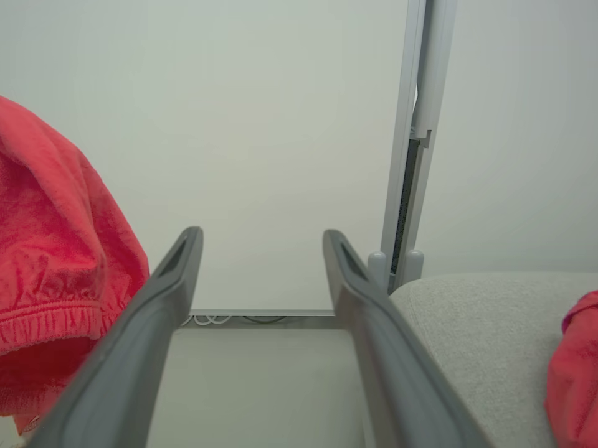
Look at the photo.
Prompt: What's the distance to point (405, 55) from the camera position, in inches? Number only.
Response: 21.1

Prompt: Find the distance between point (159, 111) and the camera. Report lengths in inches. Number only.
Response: 21.5

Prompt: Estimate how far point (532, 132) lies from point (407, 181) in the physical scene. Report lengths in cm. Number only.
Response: 24.1

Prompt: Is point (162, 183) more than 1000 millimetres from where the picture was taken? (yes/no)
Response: no

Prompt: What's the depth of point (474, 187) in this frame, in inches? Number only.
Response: 25.5

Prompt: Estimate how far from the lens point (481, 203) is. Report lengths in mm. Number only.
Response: 662

